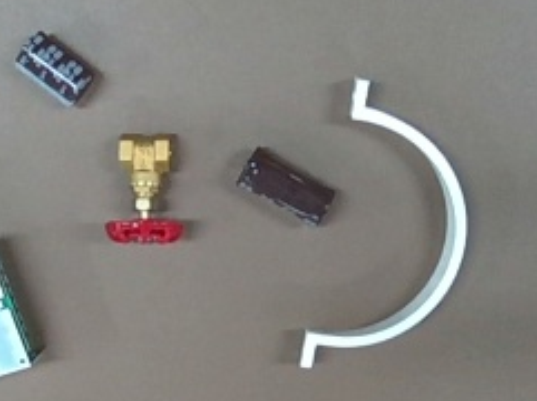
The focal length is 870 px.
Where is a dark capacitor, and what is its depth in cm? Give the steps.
Position in the image: (56, 67)
Edge pixels: (26, 45), (90, 93)
Apparent size = √((90 − 26)² + (93 − 45)²) = 80 px
Actual size ≈ 5.2 cm
Distance from the camera = focal length × actual size ÷ apparent size = 870 × 5.2 ÷ 80 = 56.5 cm
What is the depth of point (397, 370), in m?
0.619
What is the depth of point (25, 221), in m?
0.620
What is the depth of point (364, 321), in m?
0.613
